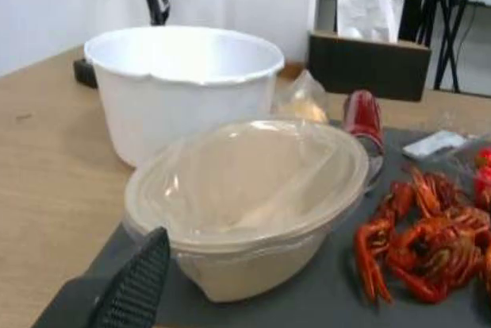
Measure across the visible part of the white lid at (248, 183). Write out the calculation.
True span ≈ 19.6 cm
Endpoints: (126, 213), (366, 156)
Apparent span = √((366 − 126)² + (213 − 156)²) = 247 px
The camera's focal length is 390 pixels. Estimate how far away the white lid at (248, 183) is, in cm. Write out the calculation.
Depth = focal length × true span ÷ apparent span = 390 × 19.6 ÷ 247 = 30.9 cm
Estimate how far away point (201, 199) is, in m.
0.287
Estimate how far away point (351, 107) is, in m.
0.493
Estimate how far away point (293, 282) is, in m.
0.315
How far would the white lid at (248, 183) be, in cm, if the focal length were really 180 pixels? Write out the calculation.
Depth = focal length × true span ÷ apparent span = 180 × 19.6 ÷ 247 = 14.3 cm
